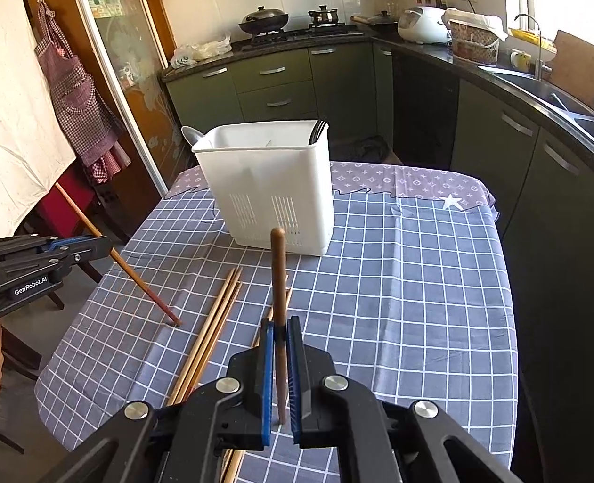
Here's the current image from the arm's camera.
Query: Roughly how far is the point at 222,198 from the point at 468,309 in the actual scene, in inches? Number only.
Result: 12.6
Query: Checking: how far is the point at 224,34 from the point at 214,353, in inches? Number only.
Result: 79.3
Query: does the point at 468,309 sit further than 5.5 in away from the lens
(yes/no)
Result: Yes.
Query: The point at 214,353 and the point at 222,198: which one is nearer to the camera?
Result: point at 214,353
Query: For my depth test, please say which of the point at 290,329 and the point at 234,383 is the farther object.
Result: point at 290,329
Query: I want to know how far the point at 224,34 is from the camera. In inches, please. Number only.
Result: 61.1
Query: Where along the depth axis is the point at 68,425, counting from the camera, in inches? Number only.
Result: 8.9
